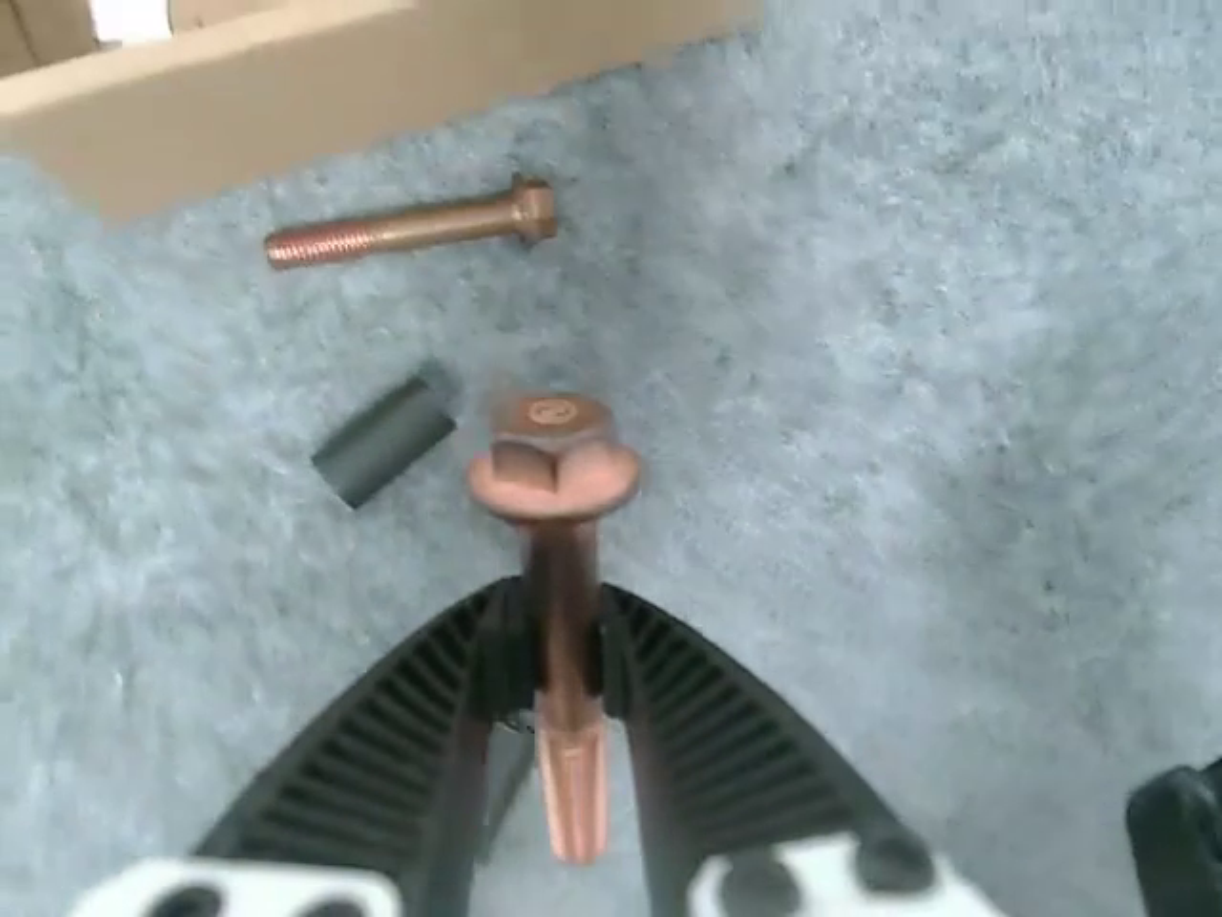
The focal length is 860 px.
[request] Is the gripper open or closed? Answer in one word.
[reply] Closed
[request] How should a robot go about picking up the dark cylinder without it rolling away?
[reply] Grip it gently across its sides, with one finger on each side of its length.
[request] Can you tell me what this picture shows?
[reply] A gripper with black ribbed fingers holds a copper-coloured flanged bolt above a mottled grey-blue surface, where a similar bolt and a short dark cylinder lie near a tan cardboard-like box.
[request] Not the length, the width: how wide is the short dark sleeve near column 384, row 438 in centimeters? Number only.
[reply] 1.8
